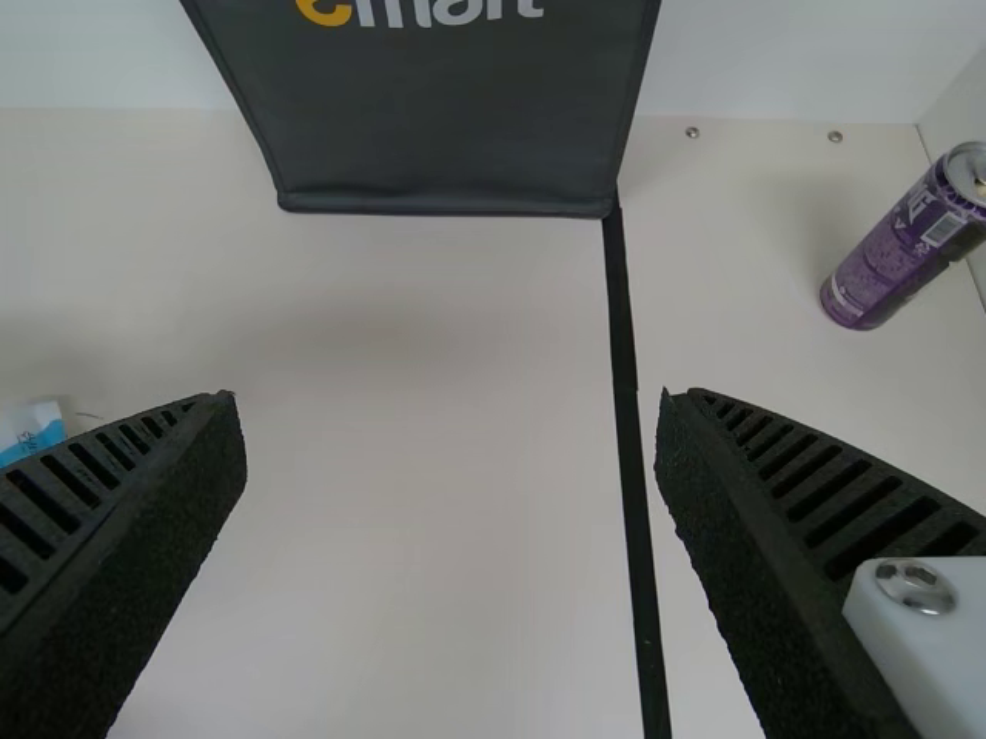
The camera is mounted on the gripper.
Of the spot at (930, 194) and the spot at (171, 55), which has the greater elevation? spot at (930, 194)
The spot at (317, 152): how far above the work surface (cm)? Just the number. 6.5
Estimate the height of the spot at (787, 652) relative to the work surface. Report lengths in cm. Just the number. 35.8
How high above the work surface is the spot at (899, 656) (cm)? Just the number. 36.9
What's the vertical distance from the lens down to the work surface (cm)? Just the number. 43.2
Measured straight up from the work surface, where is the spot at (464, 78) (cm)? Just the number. 13.8
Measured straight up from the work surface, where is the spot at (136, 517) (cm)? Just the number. 35.2
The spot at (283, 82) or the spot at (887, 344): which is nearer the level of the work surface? spot at (887, 344)
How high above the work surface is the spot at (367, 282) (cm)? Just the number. 0.0
